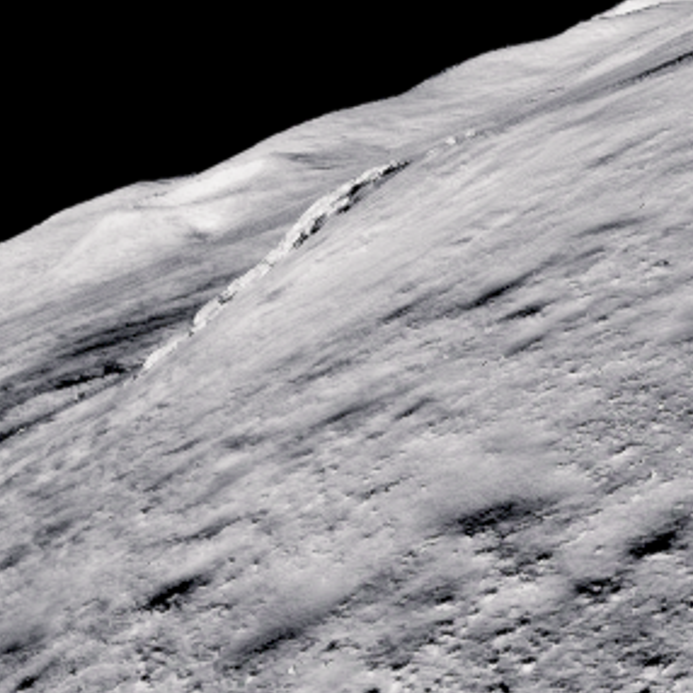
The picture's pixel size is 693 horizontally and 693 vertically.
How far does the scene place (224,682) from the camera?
5119mm

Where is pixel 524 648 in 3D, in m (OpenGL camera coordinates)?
(0.89, -1.50, -3.67)

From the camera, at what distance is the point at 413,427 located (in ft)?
24.0

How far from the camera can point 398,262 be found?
14.2 metres

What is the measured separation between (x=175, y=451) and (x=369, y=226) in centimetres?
818

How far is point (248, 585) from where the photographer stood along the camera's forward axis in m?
6.34

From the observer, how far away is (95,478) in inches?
557

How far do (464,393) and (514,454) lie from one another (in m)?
1.83

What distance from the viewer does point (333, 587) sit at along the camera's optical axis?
5.45 metres

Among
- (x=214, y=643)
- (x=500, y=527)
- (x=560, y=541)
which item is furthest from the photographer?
(x=214, y=643)

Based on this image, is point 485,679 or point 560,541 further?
point 560,541

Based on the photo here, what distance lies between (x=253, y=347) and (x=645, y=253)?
9098 millimetres

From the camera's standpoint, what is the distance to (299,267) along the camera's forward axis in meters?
19.7

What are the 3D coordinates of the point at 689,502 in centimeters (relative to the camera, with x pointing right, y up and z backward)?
(187, -85, -394)

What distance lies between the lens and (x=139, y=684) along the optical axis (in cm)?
582

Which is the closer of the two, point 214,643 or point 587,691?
point 587,691

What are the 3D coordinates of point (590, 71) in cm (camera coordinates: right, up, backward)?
(1090, 1211, -3397)

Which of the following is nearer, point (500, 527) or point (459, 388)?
point (500, 527)

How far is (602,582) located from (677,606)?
508 mm

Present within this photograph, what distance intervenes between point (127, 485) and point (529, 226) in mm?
7232

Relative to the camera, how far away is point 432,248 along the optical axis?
1362cm

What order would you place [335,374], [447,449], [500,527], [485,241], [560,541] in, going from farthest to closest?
[485,241]
[335,374]
[447,449]
[500,527]
[560,541]

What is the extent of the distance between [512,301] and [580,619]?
5.99 metres
